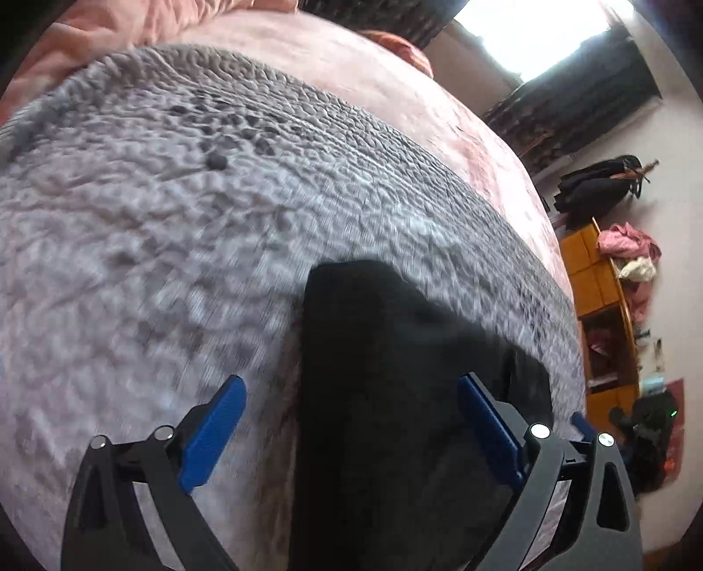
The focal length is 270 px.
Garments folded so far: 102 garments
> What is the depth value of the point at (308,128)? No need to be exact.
Approximately 297 millimetres.
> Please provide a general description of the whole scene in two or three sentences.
The photo shows a bedroom viewed from a gripper positioned above a grey quilted surface, on which a dark piece of fabric rests. Pink bedding is visible beyond the quilted cover, and a bright window with dark curtains is in the background. To the right, there is an orange-brown wooden piece of furniture with fabric on top, and dark clothing hangs on the wall.
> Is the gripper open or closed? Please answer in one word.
Open
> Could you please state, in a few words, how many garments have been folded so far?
102 garments
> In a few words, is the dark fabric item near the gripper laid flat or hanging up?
Laid flat
